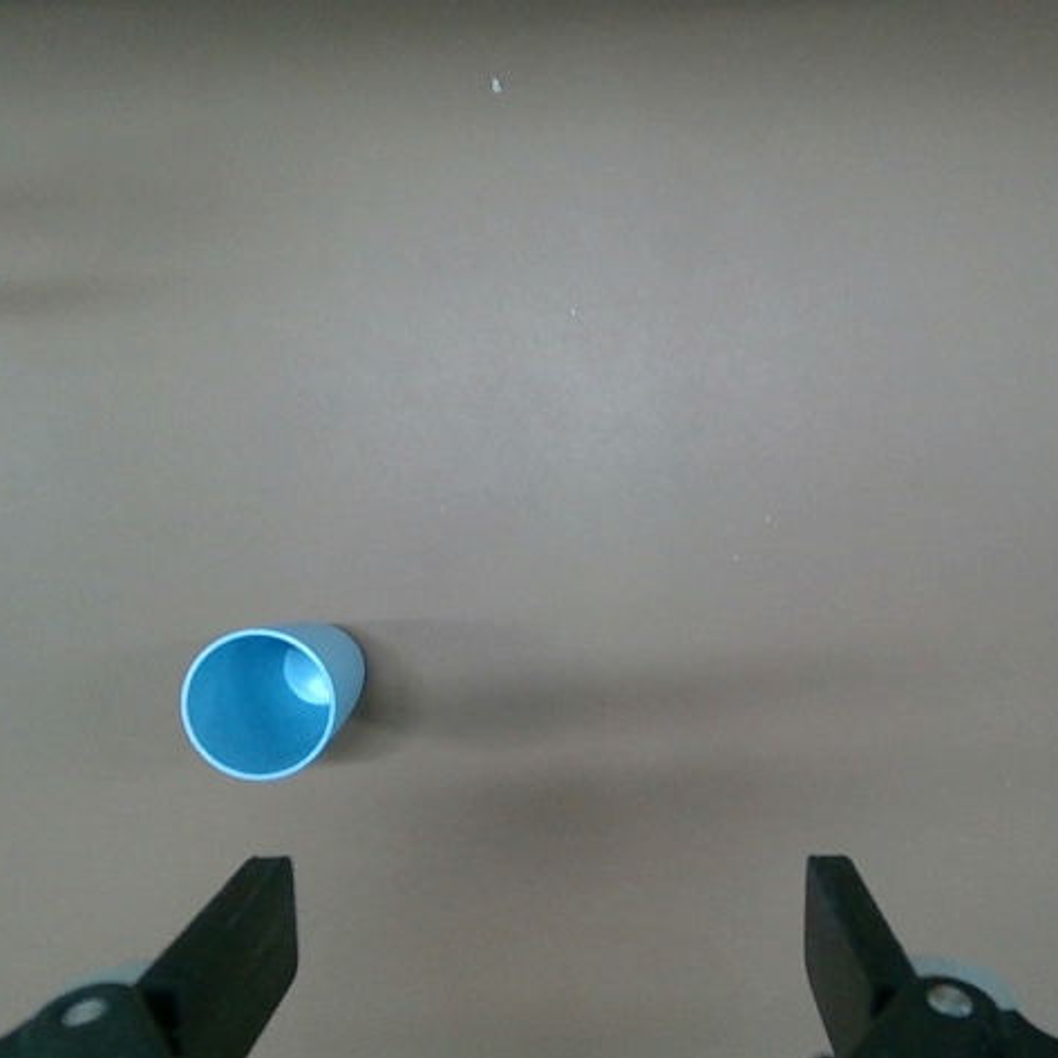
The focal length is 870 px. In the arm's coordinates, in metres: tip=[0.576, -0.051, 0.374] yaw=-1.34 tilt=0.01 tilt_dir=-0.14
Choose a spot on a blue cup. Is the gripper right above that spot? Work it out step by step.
Blue cup: at (271, 692)
Spot straight below the gripper: (590, 599)
Error right in the image ~ -0.191 m
Error up in the image ~ -0.048 m
Image right, in the arm's axes = (cos(yaw), sin(yaw)) = (cos(-1.34), sin(-1.34)) = (0.229, -0.973)
Image up, in the arm's axes = (-sin(yaw), cos(yaw)) = (0.973, 0.229)
Move = error right * image right + error up * image up = -0.191 * (0.229, -0.973) + (-0.048) * (0.973, 0.229) = (-0.090, 0.175) m
Goal = tip + move = (0.576, -0.051) + (-0.090, 0.175) = (0.486, 0.124) m
Length of the move = sqrt((-0.090)**2 + 0.175**2) = 0.197 m
Lined up (within 0.02 m)? 0.197 >= 0.02, so no
